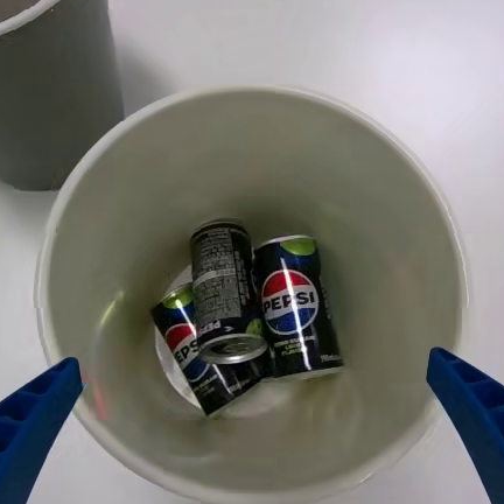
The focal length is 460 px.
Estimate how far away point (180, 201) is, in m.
0.331
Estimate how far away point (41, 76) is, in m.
0.308
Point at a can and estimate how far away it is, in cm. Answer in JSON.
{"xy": [295, 307], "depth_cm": 33.7}
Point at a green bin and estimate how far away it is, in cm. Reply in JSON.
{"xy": [117, 443], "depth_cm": 18.8}
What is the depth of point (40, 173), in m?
0.426
